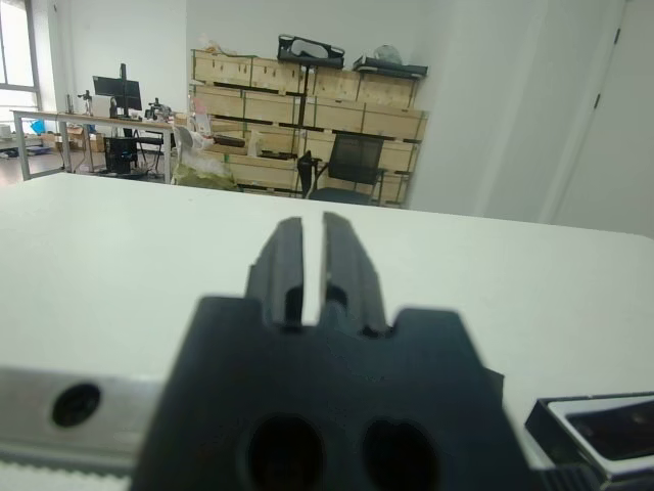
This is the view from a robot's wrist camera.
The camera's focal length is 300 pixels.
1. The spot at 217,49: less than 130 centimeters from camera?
no
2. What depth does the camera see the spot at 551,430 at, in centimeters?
roughly 15.6 centimeters
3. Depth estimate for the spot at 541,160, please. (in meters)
roughly 2.163 meters
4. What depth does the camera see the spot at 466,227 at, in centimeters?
roughly 60.9 centimeters
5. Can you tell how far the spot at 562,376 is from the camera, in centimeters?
roughly 21.6 centimeters
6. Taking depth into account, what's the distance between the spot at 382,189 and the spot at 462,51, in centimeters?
roughly 105.7 centimeters
